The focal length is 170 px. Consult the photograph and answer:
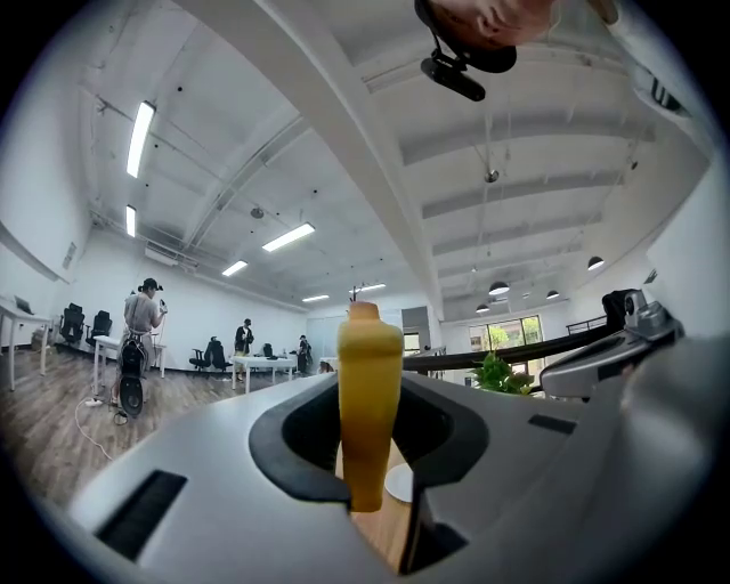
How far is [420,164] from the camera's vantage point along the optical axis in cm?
242.4

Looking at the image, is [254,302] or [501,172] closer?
[501,172]

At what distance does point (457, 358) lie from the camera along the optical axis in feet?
2.757

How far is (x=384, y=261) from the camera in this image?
554.6 centimetres

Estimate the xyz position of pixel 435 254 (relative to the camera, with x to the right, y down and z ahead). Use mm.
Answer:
(2046, -982, 4703)

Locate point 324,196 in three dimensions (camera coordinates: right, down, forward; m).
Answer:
(-0.752, -1.753, 2.996)

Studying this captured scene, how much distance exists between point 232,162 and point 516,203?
18.246 ft

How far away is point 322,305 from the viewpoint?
22.696 ft

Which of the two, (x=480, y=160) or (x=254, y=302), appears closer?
(x=480, y=160)

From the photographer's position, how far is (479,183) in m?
2.640

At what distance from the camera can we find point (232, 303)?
192.25 inches

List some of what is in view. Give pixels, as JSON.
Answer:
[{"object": "yellow bottle", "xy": [368, 388]}]

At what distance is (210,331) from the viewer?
4.125 m

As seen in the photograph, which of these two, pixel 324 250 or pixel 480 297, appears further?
pixel 480 297

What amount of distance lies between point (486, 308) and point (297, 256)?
23.507 feet

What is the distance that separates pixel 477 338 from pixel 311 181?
7460mm

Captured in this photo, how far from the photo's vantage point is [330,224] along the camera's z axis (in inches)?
147.83

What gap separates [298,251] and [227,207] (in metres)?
2.206
